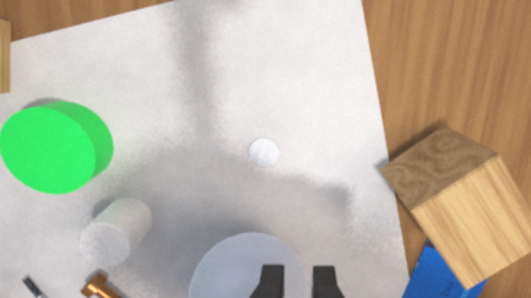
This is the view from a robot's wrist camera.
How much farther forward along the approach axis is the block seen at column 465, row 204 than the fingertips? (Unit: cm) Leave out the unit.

2.0

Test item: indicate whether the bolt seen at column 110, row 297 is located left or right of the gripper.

left

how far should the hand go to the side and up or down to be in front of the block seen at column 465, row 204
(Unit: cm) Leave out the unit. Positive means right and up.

(7.7, 2.6)

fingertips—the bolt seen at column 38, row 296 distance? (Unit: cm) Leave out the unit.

19.0

